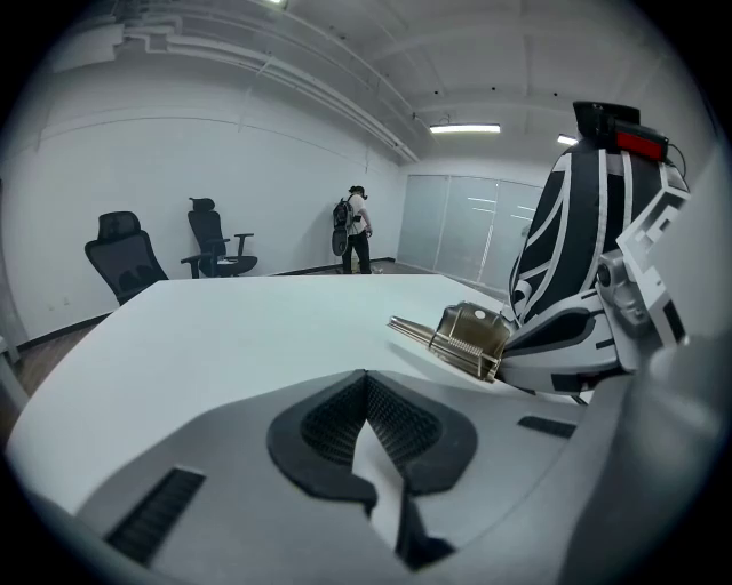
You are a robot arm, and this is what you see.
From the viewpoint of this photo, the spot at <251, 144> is 151.3 cm away.
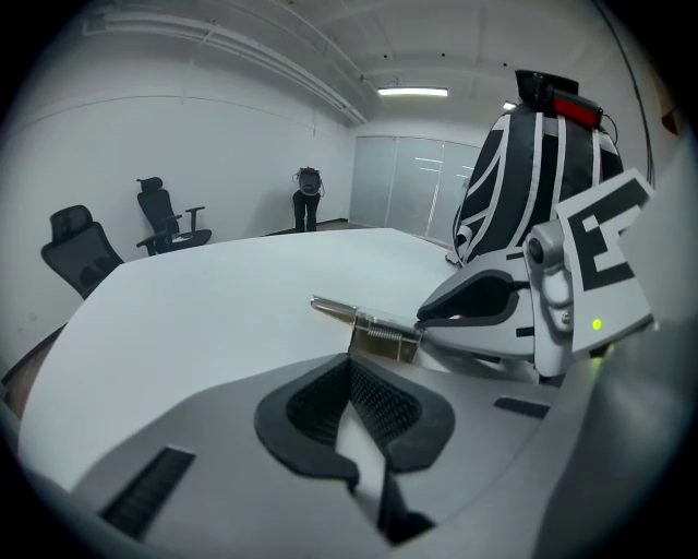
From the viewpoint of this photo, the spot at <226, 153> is 156.5 cm away.
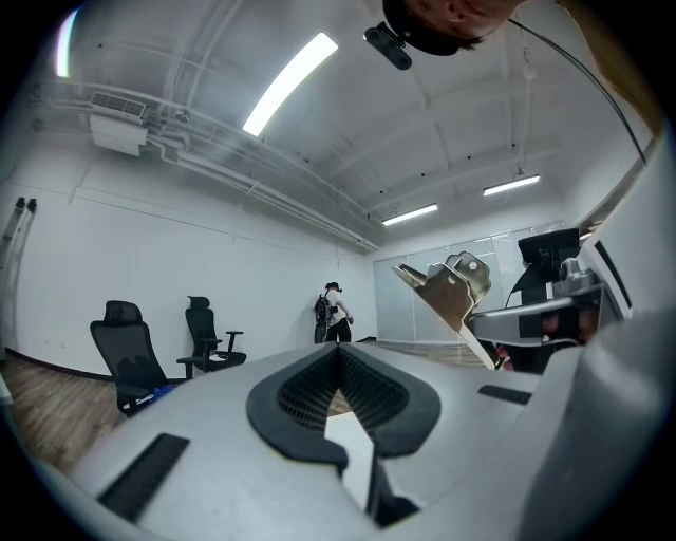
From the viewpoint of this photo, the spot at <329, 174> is 289.1 cm away.
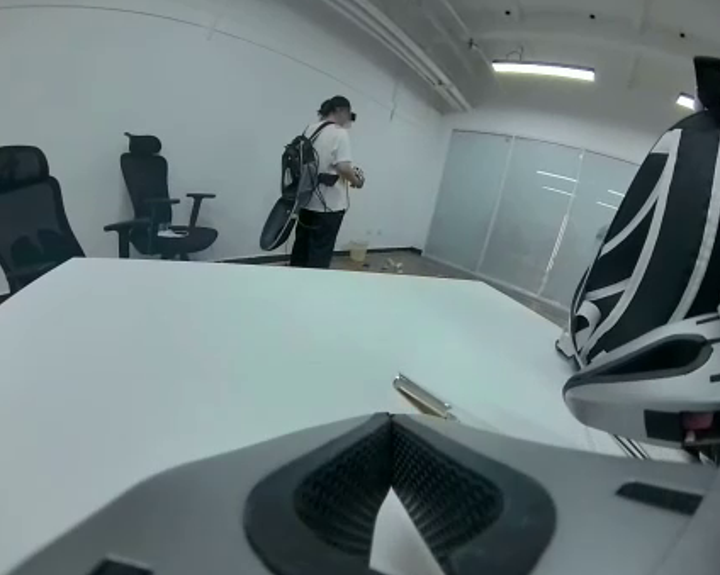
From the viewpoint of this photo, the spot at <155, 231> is 142.9 cm away.
